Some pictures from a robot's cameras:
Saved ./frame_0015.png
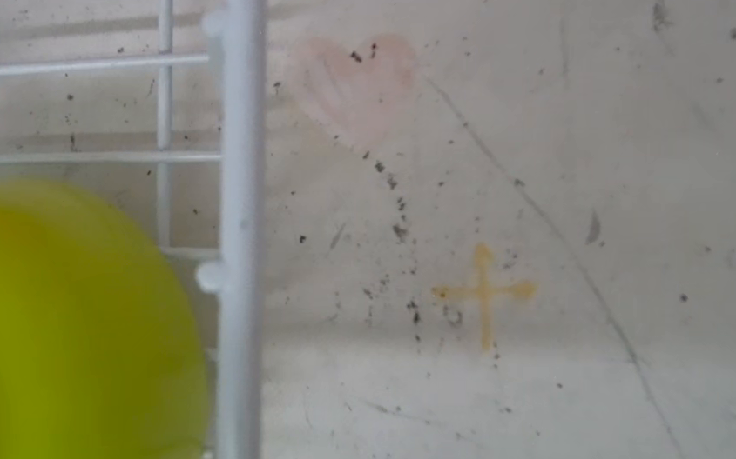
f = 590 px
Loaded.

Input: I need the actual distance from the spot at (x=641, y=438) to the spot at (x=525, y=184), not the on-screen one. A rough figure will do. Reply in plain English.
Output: My estimate is 67mm.
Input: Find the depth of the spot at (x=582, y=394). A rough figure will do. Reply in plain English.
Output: I'd estimate 173mm.
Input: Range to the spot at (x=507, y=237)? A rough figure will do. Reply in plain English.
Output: Depth: 174mm.
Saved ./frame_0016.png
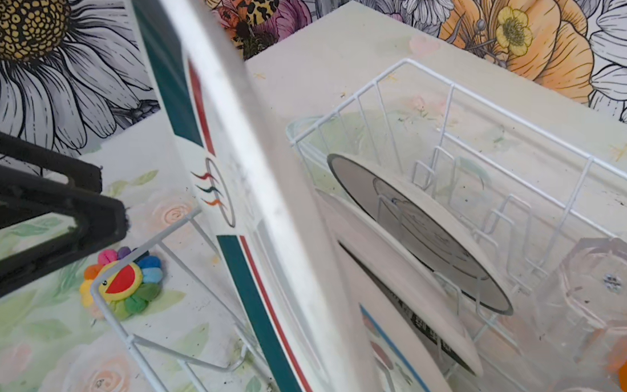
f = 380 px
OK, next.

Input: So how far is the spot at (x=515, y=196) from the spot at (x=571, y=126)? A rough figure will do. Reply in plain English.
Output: I get 147mm.
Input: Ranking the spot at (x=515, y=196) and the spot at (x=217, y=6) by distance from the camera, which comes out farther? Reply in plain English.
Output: Looks like the spot at (x=217, y=6).
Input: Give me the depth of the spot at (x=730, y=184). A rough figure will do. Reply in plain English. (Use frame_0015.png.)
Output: Around 173mm.
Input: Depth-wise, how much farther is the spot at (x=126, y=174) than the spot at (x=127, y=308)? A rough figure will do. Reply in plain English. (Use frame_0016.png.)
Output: 137mm.
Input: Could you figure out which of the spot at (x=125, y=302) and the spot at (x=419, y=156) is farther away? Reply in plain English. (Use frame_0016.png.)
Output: It's the spot at (x=419, y=156).
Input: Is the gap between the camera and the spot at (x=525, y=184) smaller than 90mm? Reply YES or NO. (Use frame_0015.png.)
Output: NO
